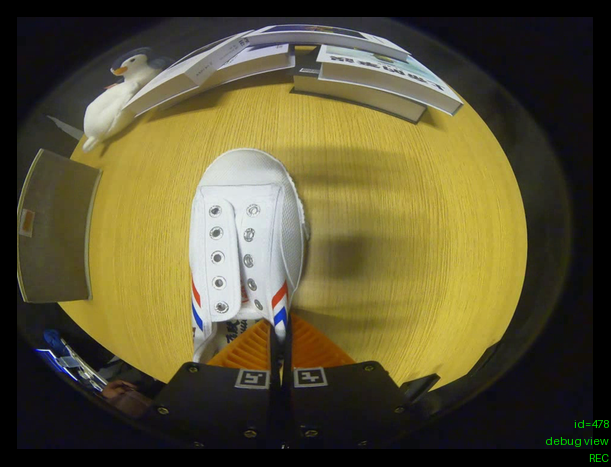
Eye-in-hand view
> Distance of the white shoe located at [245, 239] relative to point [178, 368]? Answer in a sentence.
It comes to 9.2 inches.
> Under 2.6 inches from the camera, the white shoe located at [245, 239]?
no
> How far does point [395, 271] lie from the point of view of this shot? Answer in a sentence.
Its depth is about 6.5 inches.
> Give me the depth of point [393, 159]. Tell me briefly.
7.0 inches, roughly.
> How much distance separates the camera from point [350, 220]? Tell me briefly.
Depth: 6.8 inches.
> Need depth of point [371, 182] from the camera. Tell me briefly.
6.9 inches, roughly.
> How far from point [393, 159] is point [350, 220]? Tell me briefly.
Looks like 3.7 inches.
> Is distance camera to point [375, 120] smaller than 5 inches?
no
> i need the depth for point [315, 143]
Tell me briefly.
Depth: 7.2 inches.
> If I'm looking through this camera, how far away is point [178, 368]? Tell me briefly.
Roughly 6.1 inches.
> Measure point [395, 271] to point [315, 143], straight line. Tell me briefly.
About 6.4 inches apart.
